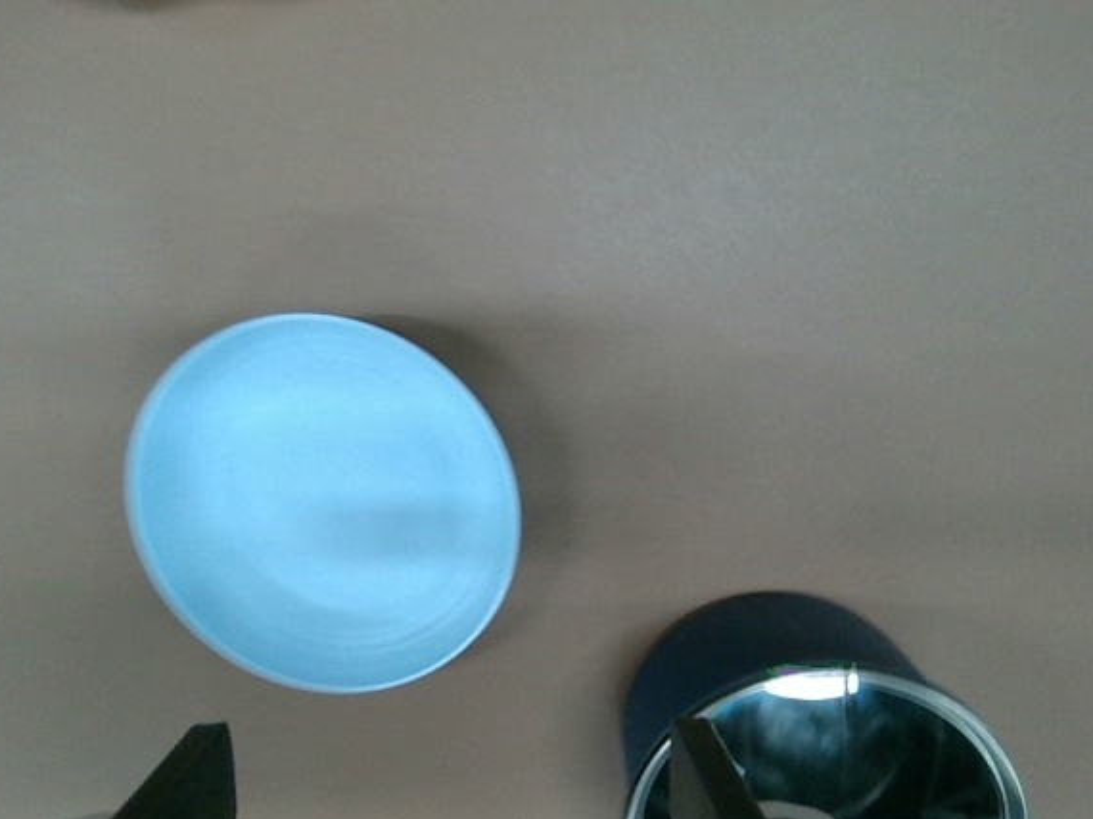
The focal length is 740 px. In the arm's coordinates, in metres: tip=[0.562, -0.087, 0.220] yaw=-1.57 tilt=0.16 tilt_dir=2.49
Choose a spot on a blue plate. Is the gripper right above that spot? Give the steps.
Blue plate: at (321, 503)
Where the gripper would land: (515, 483)
Gap right in the image ≈ -0.104 m
Gap up in the image ≈ -0.017 m
Image right, in the arm's axes = (cos(yaw), sin(yaw)) = (cos(-1.57), sin(-1.57)) = (0.001, -1.000)
Image up, in the arm's axes = (-sin(yaw), cos(yaw)) = (1.000, 0.001)
Move = gap right × image right + gap up × image up = -0.104 × (0.001, -1.000) + (-0.017) × (1.000, 0.001) = (-0.017, 0.104) m
Goal = tip + move = (0.562, -0.087) + (-0.017, 0.104) = (0.545, 0.017) m
Length of the move = √((-0.017)² + 0.104²) = 0.105 m
Lined up (within 0.02 m)? 0.105 ≥ 0.02, so no
